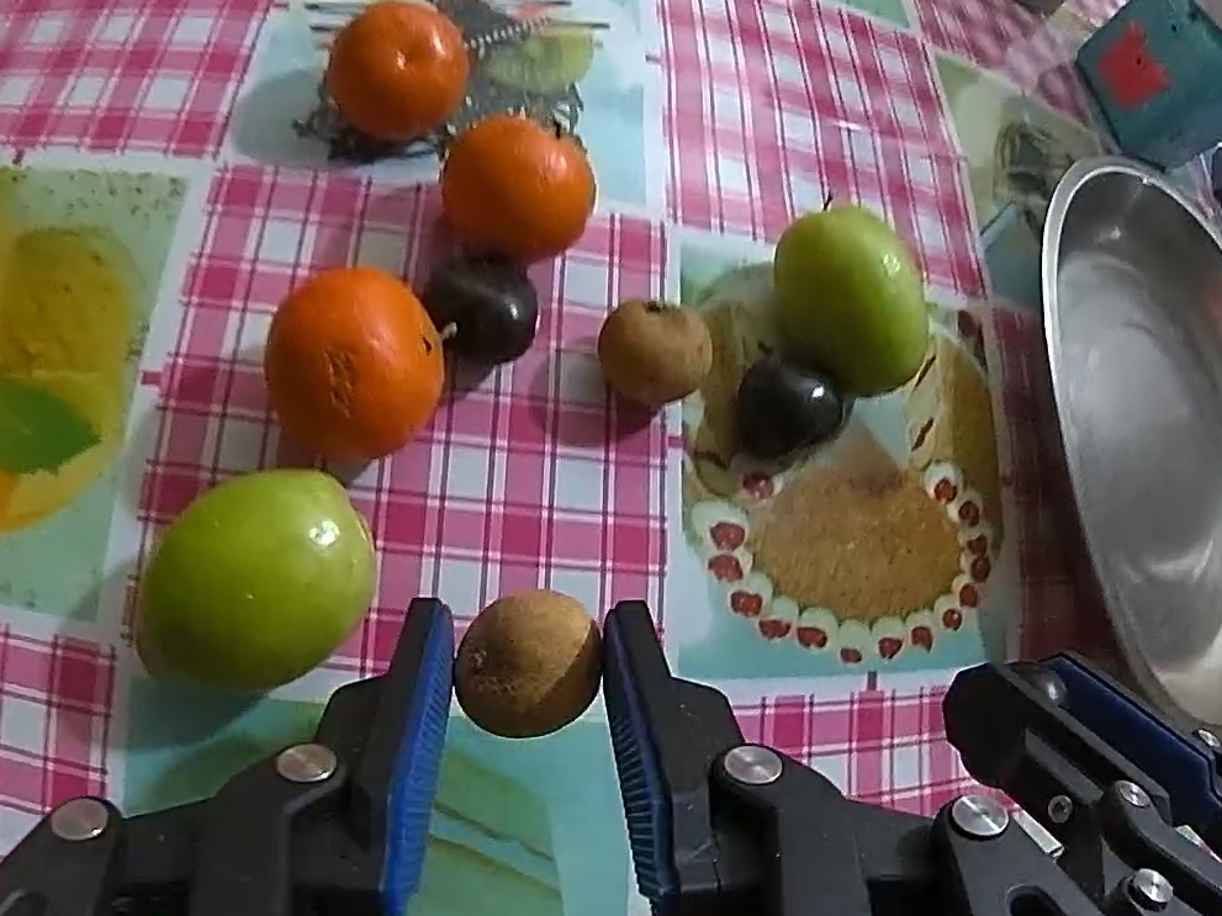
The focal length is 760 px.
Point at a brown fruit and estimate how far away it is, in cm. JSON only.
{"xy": [527, 661], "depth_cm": 11.0}
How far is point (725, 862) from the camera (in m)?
0.067
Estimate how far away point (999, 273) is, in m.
0.226
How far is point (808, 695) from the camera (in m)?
0.170
